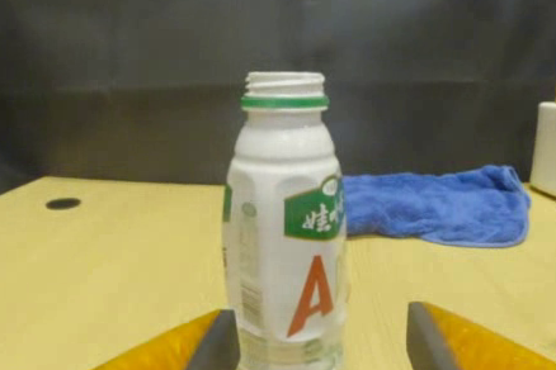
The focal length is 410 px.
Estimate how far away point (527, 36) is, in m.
0.62
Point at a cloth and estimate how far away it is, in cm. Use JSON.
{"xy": [466, 208], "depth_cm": 49.9}
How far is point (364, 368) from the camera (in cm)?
23.2
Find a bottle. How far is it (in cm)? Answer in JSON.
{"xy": [286, 185], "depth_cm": 17.6}
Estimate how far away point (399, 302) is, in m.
0.32
